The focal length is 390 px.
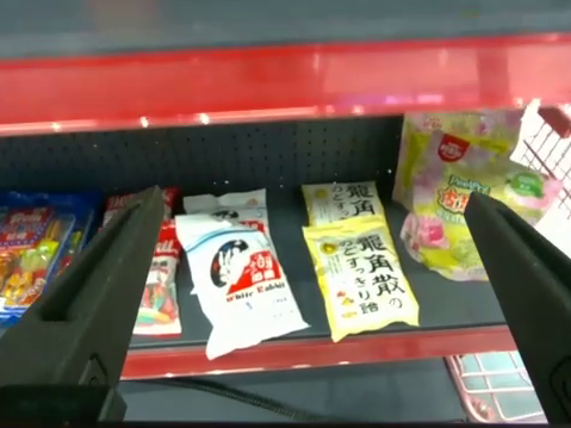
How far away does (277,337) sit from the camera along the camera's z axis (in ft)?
1.61

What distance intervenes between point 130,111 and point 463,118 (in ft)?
1.55

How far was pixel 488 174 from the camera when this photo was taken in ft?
1.58

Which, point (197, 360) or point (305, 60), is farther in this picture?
point (197, 360)

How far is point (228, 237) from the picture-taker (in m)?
0.53

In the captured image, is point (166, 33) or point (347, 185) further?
point (347, 185)

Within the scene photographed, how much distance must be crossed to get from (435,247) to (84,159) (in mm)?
542

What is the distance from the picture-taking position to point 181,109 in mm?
224

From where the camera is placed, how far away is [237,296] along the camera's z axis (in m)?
0.50

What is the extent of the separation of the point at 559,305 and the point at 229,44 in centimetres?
19.7

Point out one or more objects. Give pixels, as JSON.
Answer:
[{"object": "green bag", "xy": [461, 190]}]

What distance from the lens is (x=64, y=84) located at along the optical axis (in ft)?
0.71

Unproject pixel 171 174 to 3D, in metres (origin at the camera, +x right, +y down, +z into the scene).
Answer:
(-0.186, -0.064, 0.641)

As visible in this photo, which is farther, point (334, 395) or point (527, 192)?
point (334, 395)

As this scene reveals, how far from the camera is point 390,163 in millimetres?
660

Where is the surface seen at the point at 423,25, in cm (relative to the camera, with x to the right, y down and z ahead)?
(7.9, -10.7, 22.3)

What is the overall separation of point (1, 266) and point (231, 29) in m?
0.52

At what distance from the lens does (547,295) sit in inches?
3.44
